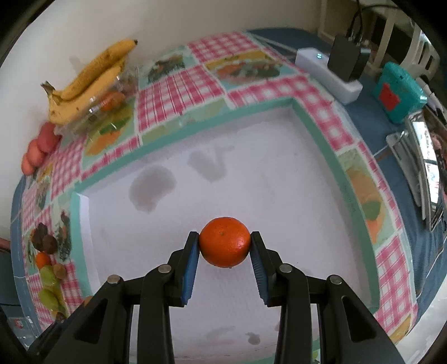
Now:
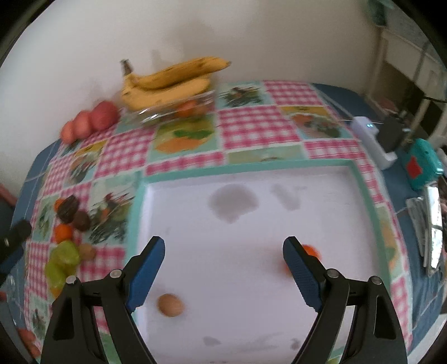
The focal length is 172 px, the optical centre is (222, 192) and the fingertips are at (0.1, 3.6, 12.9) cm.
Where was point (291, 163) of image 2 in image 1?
[206, 123]
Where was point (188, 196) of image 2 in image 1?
[112, 193]
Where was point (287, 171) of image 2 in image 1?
[204, 134]
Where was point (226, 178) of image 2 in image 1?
[141, 163]
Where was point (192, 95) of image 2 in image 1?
[104, 89]
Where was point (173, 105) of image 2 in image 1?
[94, 105]
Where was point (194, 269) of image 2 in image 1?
[129, 267]
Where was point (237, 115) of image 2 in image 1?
[156, 89]
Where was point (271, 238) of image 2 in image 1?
[193, 220]
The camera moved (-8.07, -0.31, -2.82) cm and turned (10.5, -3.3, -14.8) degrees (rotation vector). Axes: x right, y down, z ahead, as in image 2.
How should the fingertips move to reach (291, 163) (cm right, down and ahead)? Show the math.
Match in image 1: (206, 123)
Lens distortion: too large to triangulate
Estimated depth: about 19.8 cm
Right of the camera: about 8.5 cm
Down from the camera: about -3.6 cm
Offset = (right, down, depth) - fingertips = (8.5, -3.6, 19.8) - (0.1, 3.6, 12.9) = (8.4, -7.2, 6.9) cm
If I closed now, would that point be between the fingertips? no
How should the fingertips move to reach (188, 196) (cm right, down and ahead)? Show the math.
Match in image 1: (112, 193)
Lens distortion: too large to triangulate
Estimated depth: about 21.6 cm
Right of the camera = (x - centre x) * depth / focal length = (188 - 222) * 21.6 / 172 = -4.3 cm
Down from the camera = (y - centre y) * depth / focal length = (196 - 192) * 21.6 / 172 = 0.5 cm
Offset = (right, down, depth) - fingertips = (-4.3, 0.5, 21.6) - (0.1, 3.6, 12.9) = (-4.4, -3.1, 8.7) cm
If I closed now, would that point be between the fingertips? no
